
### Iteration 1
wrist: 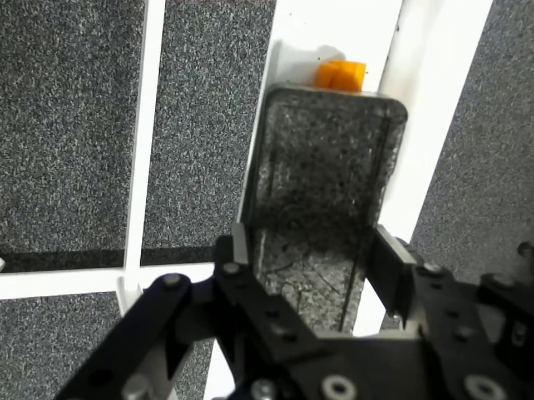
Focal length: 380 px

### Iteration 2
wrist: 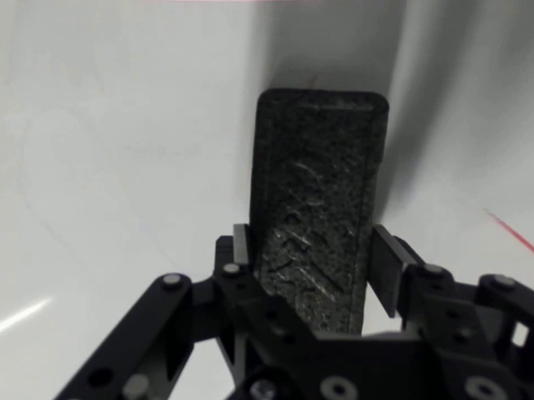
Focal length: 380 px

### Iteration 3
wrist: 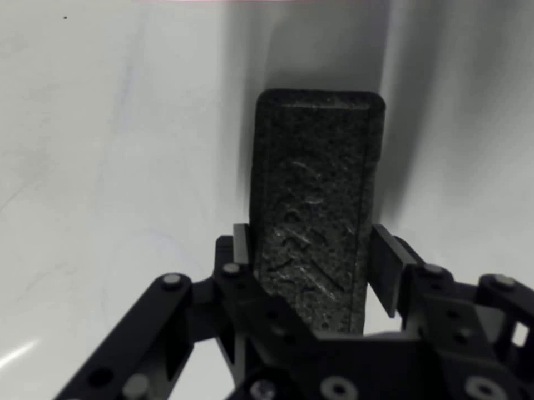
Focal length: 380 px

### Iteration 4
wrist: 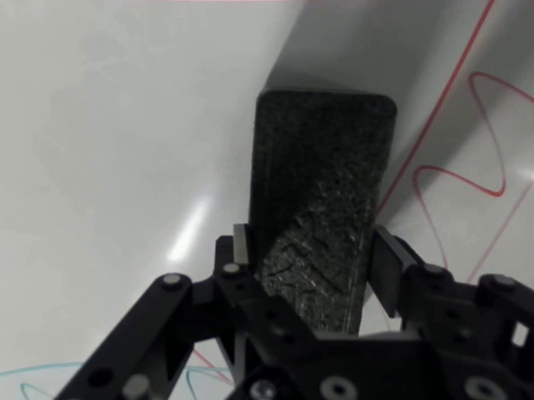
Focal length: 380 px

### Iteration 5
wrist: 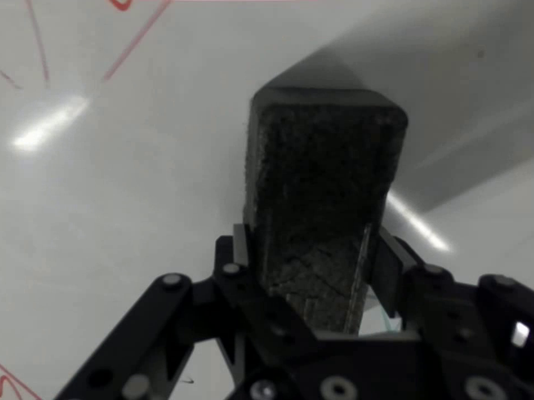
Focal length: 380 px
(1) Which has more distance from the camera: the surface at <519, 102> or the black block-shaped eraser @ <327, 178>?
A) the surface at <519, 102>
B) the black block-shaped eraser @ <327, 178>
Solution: A
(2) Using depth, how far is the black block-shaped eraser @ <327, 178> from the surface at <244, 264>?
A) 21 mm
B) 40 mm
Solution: B
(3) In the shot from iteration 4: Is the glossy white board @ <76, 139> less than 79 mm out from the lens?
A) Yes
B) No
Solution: B
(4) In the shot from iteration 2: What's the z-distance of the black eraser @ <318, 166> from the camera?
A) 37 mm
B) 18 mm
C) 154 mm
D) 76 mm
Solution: C
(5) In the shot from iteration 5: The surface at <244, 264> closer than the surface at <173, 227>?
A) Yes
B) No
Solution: A
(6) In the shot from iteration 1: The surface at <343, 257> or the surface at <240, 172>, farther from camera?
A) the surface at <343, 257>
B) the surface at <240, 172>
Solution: B
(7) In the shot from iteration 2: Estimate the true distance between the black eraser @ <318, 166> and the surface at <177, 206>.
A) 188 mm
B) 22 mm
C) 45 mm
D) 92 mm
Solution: D
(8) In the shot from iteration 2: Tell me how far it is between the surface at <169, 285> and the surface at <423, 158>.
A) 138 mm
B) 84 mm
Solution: A
